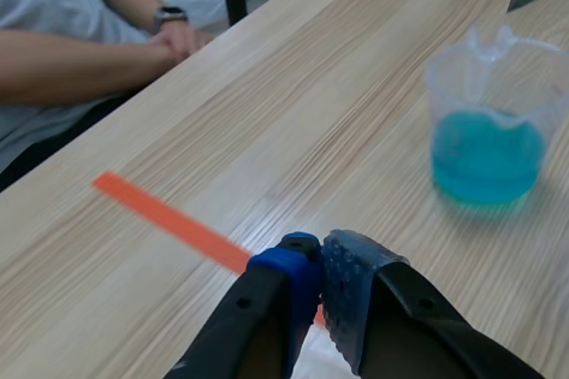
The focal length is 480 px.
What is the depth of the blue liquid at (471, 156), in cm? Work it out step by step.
Actual size ~ 7.3 cm
Edge pixels: (432, 149), (538, 170)
Apparent size = sqrt((538 - 432)**2 + (170 - 149)**2) = 108 px
Depth = focal length * actual size / apparent size = 480 * 7.3 / 108 = 32.4 cm
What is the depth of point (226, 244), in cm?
34.7
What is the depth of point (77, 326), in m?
0.316
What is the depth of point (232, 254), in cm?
34.1
